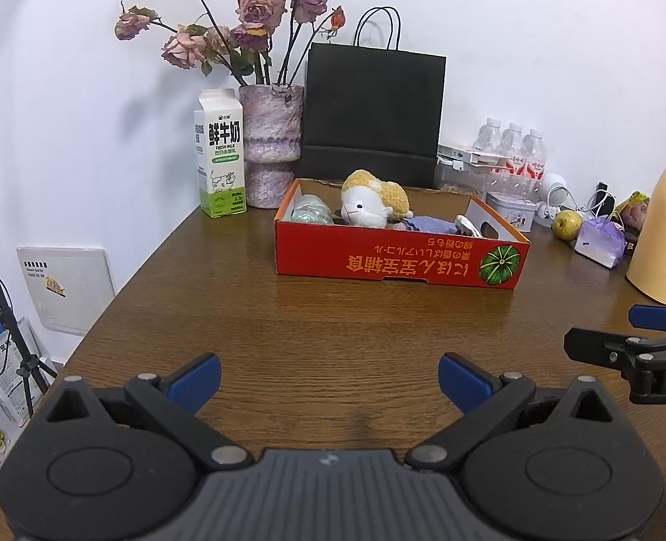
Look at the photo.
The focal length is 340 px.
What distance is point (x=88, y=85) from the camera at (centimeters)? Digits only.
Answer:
58.8
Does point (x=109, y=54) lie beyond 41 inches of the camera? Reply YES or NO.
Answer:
NO.
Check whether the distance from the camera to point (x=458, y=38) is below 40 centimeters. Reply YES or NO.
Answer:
NO.
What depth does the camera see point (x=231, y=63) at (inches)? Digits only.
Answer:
20.1
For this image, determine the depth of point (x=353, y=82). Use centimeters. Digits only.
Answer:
55.1
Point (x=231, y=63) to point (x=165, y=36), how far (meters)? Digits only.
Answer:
0.251
